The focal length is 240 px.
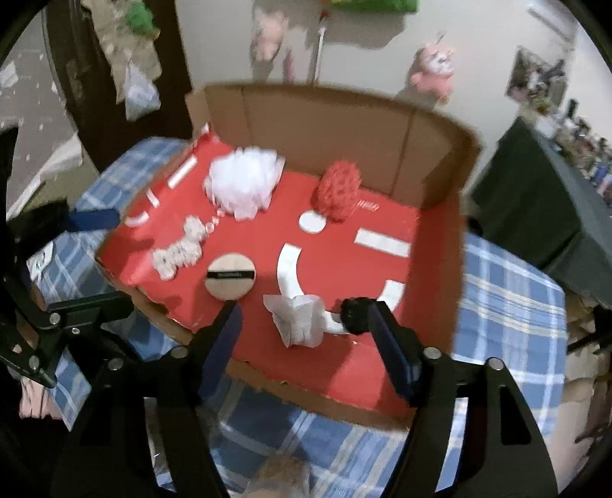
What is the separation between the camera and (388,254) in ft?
0.845

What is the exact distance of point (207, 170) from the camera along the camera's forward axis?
12.38 inches

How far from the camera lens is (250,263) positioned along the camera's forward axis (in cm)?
23.8

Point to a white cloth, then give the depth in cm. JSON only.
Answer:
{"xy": [300, 314], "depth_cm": 20.4}

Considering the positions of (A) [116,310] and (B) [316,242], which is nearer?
(A) [116,310]

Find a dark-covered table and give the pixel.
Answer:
(536, 215)

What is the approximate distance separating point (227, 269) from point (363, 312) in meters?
0.139

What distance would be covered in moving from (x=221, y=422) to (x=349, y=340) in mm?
145

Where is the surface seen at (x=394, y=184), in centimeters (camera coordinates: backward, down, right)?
(-27.8, -7.6, 11.5)

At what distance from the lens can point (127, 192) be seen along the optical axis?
0.347m

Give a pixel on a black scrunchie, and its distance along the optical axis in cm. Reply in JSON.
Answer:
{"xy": [354, 316], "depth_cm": 18.9}

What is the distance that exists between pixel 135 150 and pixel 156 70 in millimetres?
987

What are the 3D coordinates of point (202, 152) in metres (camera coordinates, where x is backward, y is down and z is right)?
(-0.316, -0.139, -0.154)

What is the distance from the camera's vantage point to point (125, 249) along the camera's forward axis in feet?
0.765

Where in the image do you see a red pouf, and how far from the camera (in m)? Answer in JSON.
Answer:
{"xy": [339, 190], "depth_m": 0.239}

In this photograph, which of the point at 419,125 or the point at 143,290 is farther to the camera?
the point at 143,290

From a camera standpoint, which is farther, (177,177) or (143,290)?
(177,177)

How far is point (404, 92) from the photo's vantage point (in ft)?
2.667

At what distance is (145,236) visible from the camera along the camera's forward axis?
0.832 feet

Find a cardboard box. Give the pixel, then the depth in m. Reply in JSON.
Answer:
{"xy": [325, 119], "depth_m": 0.250}

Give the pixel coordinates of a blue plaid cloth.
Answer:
(509, 314)

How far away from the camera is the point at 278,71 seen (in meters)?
0.971

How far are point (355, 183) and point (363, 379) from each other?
0.198m
